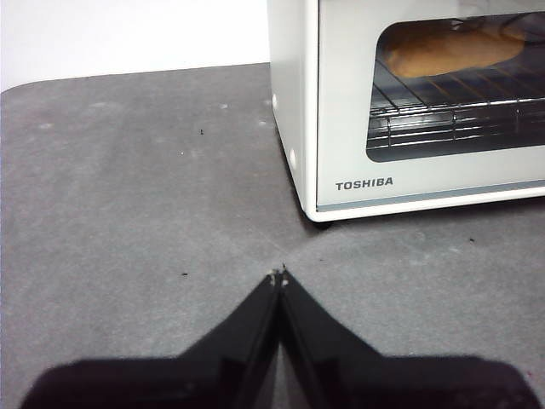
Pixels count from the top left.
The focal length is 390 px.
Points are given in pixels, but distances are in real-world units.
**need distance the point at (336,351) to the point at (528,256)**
I get 26 centimetres.

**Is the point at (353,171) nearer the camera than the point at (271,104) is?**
Yes.

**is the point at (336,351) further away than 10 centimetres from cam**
No.

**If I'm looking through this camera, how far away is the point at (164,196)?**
Its depth is about 36 centimetres.

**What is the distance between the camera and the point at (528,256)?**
Around 28 centimetres.

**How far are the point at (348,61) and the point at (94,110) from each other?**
I'd say 44 centimetres.

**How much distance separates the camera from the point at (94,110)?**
Maybe 54 centimetres.

